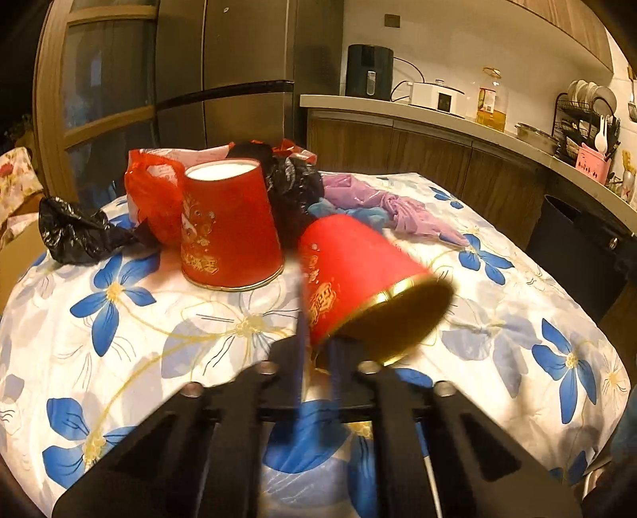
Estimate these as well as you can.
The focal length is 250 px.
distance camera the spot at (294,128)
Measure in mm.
roughly 806 mm

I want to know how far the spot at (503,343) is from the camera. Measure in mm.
roughly 145 mm

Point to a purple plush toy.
I can't see the purple plush toy here.

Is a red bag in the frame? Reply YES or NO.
YES

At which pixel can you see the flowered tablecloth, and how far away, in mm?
(119,318), 130 mm

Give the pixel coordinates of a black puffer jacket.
No black puffer jacket in view, so I can't say.

